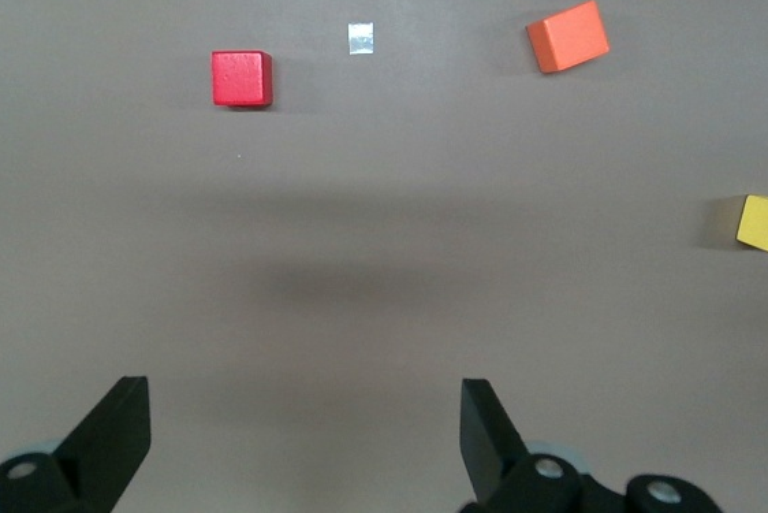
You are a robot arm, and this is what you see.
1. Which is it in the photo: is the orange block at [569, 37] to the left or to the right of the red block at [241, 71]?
right
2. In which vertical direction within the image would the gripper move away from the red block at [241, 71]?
down
